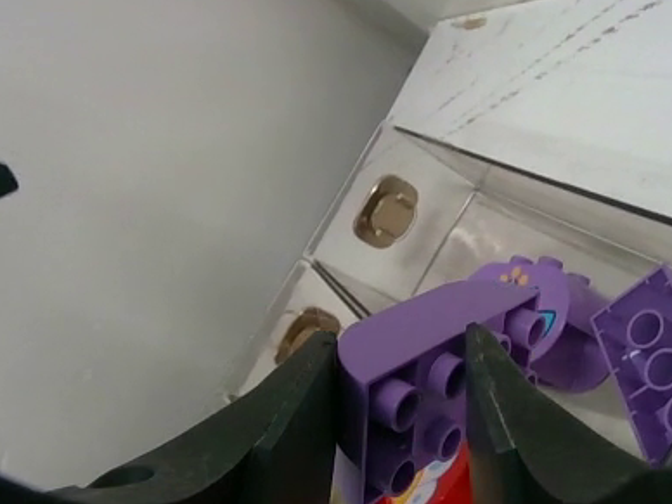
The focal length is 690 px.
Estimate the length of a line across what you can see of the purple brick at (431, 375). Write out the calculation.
Actual size: about 3.3 cm
Edge pixels: (399, 303), (461, 441)
Apparent size = sqrt((461 - 399)^2 + (441 - 303)^2) = 151 px
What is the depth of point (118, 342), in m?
0.535
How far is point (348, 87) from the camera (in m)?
0.600
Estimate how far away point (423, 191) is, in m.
0.411
